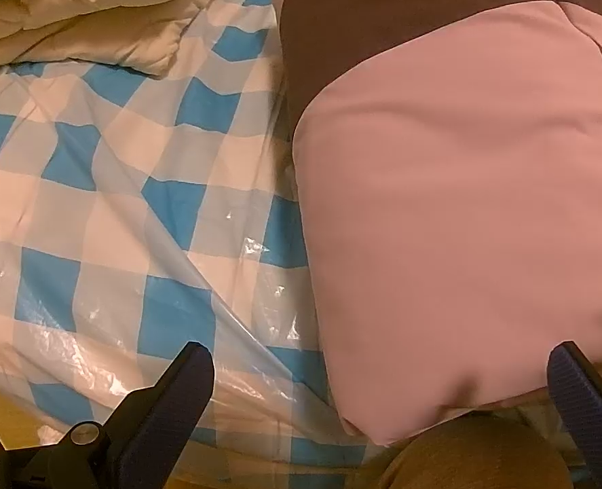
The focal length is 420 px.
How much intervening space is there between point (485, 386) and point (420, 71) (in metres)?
0.152

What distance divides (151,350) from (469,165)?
237 millimetres

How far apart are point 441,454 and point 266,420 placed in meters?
0.124

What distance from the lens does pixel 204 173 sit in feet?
1.101

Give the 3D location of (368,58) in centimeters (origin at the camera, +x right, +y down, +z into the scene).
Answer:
(3.4, -10.1, 20.8)

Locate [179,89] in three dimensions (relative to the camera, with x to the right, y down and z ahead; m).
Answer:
(-0.122, -0.146, 0.373)

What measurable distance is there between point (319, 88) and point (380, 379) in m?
0.163

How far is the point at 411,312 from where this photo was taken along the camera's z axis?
16.1cm

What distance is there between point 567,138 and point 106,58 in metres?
0.392

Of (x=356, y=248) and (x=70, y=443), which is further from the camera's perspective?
(x=356, y=248)

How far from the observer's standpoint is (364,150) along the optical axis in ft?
0.640

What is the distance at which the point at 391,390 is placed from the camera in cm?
16.0

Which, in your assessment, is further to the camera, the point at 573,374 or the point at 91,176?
the point at 91,176

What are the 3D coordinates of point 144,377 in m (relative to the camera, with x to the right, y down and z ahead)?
(-0.116, 0.095, 0.277)

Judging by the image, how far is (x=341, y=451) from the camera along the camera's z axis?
293 mm

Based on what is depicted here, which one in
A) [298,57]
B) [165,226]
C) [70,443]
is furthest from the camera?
[165,226]

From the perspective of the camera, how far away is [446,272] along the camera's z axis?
0.159 m

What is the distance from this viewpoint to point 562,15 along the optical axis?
0.580ft

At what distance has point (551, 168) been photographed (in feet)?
0.504

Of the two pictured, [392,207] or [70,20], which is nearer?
[392,207]

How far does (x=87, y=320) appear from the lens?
279mm

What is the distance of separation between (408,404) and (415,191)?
91mm

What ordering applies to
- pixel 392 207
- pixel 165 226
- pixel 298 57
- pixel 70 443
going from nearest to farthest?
pixel 70 443 < pixel 392 207 < pixel 298 57 < pixel 165 226
